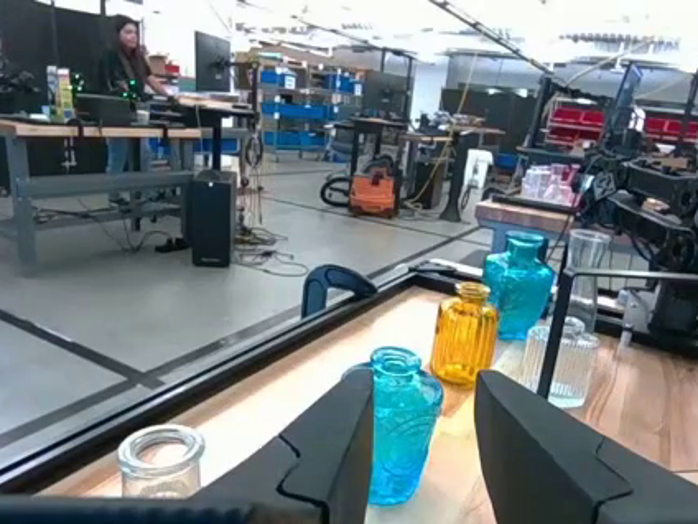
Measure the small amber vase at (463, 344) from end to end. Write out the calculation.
True size ≈ 10.2 cm
Opposite edges: (458, 385), (473, 284)
Apparent size = √((473 − 458)² + (385 − 284)²) = 102 px
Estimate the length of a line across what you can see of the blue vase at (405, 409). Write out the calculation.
True size ≈ 10.3 cm
Opposite edges: (405, 500), (406, 350)
Apparent size = √((406 − 405)² + (500 − 350)²) = 150 px
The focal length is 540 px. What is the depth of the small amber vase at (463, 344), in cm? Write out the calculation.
Distance from the camera = focal length × true size ÷ apparent size = 540 × 10.2 ÷ 102 = 54.0 cm
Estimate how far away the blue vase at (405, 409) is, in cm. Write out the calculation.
Distance from the camera = focal length × true size ÷ apparent size = 540 × 10.3 ÷ 150 = 37.1 cm
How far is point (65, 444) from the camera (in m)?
0.361
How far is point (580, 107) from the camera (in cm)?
468.9
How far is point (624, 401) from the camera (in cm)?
53.9
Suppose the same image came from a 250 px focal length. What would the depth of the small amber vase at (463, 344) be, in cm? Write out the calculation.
Distance from the camera = focal length × true size ÷ apparent size = 250 × 10.2 ÷ 102 = 25.0 cm
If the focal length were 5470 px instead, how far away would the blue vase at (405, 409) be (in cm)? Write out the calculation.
Distance from the camera = focal length × true size ÷ apparent size = 5470 × 10.3 ÷ 150 = 375.6 cm
